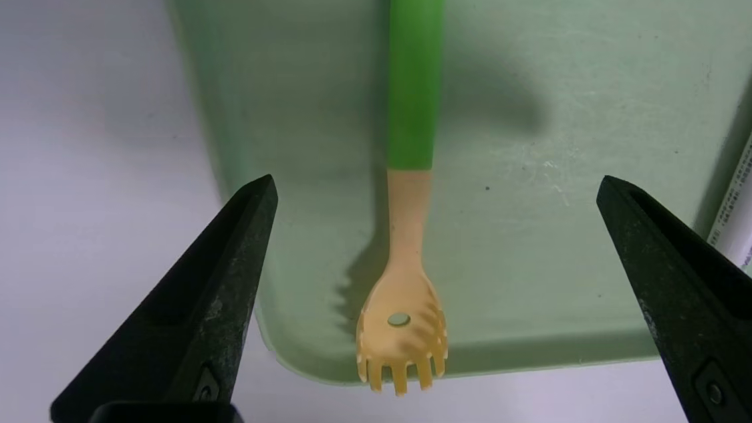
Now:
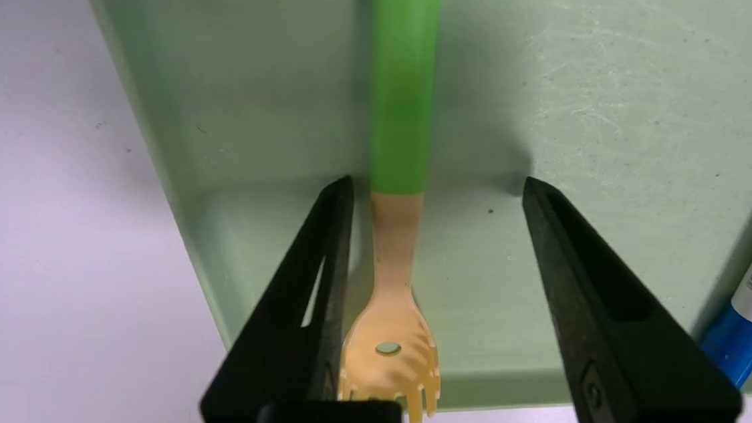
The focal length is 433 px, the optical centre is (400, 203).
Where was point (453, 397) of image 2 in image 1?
[455, 363]
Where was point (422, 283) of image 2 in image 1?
[429, 255]
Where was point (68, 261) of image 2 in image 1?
[117, 244]
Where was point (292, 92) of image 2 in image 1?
[321, 87]
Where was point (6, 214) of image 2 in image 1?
[67, 201]
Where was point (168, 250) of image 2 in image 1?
hidden
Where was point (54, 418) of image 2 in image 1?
hidden
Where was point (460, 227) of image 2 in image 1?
[462, 203]
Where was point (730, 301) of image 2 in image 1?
hidden
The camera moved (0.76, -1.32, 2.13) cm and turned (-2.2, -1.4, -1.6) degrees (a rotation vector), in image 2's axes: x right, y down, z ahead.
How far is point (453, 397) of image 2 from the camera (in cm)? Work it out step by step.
Same point in image 1: (455, 363)
Lens distortion: small
Corrected for the turn = (455, 363) rotated by (2.2, 1.4, 1.6) degrees = (461, 346)
Parallax in y = 346 − 397 = -51 px
Pixels from centre = 346 − 203 = 143 px
Depth = (focal length × move down − pixels from centre × move ahead) ÷ parallax = (433 × (-1.32) − 143 × 2.13) ÷ (-51) = (-571.56 − 304.59) ÷ (-51) = -876.15 ÷ (-51) = 17.2 cm
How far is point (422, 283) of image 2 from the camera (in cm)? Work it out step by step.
Same point in image 1: (429, 255)
Lens distortion: small
Corrected for the turn = (429, 255) rotated by (2.2, 1.4, 1.6) degrees = (438, 239)
Parallax in y = 239 − 283 = -44 px
Pixels from centre = 239 − 203 = 36 px
Depth = (focal length × move down − pixels from centre × move ahead) ÷ parallax = (433 × (-1.32) − 36 × 2.13) ÷ (-44) = (-571.56 − 76.68) ÷ (-44) = -648.24 ÷ (-44) = 14.7 cm
